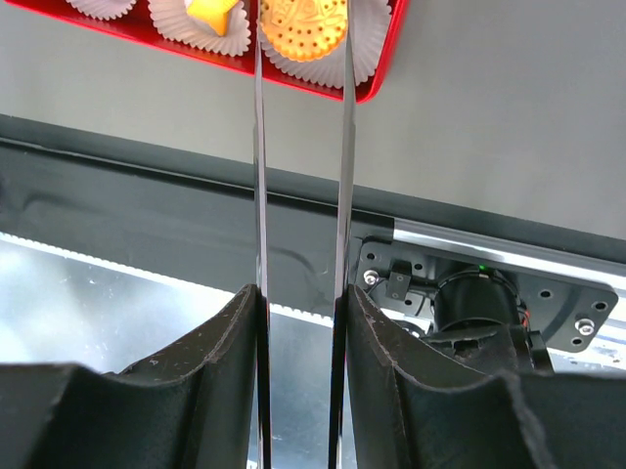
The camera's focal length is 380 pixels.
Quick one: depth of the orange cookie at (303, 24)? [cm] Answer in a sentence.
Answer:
Measured from the camera, the orange cookie at (303, 24) is 18.8 cm away.
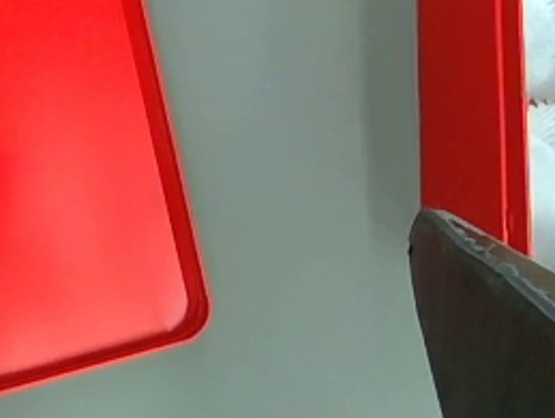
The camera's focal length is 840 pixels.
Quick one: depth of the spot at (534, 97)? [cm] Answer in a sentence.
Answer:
Measured from the camera, the spot at (534, 97) is 35.9 cm away.
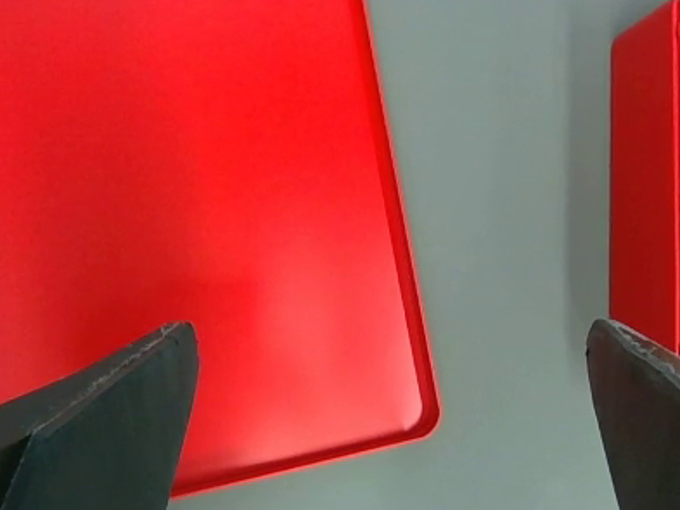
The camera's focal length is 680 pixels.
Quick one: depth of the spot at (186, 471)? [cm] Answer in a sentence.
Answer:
Measured from the camera, the spot at (186, 471) is 30.1 cm away.
